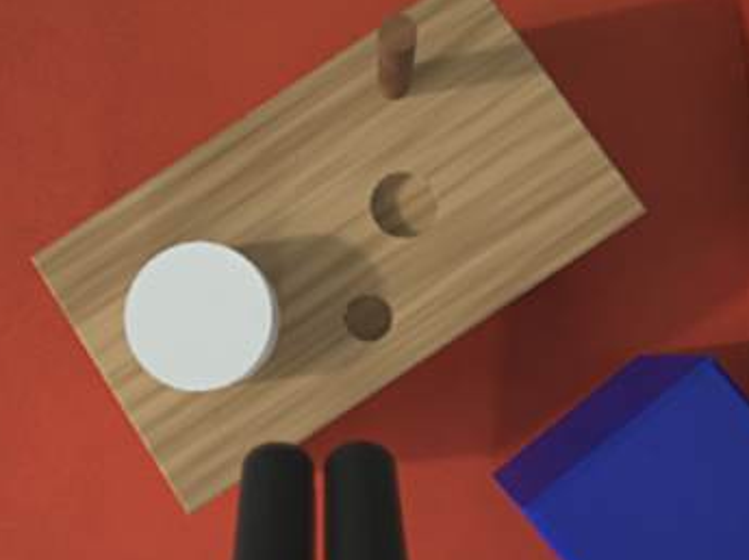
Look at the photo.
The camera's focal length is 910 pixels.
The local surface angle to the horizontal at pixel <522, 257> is 0°.
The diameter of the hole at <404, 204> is 0.01 m.
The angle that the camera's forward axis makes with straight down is 5°.
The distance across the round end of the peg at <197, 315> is 0.02 m.
